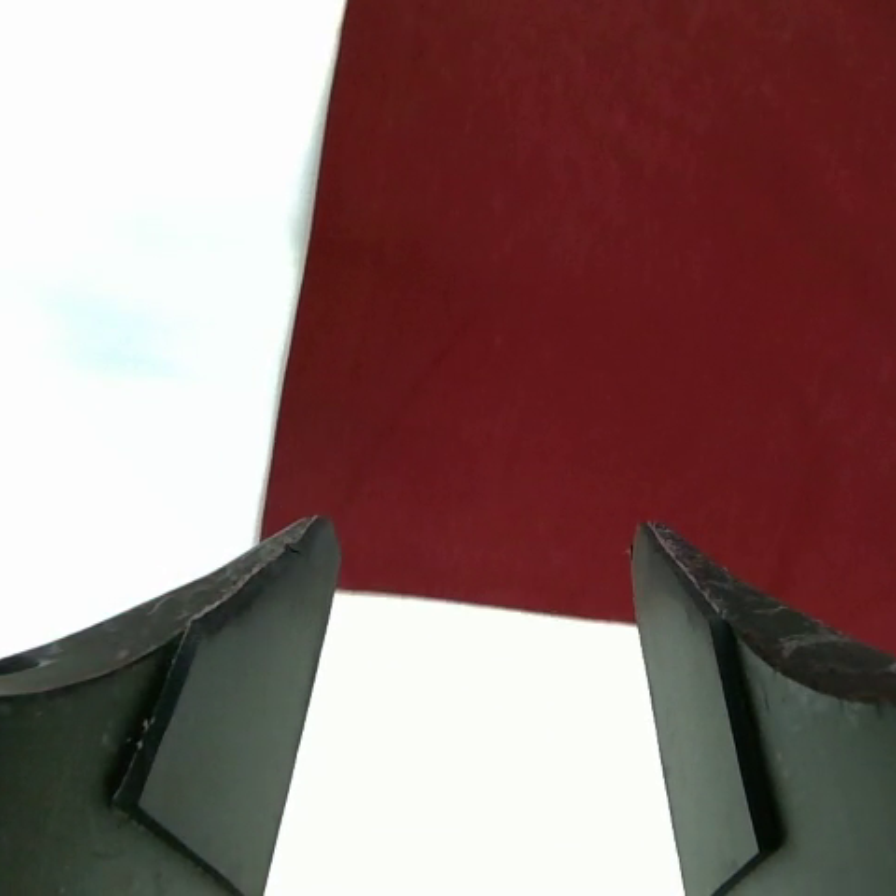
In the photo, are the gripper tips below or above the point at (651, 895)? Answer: Above
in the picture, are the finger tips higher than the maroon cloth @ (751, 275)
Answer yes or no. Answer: No
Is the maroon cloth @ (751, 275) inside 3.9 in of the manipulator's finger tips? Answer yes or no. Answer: No
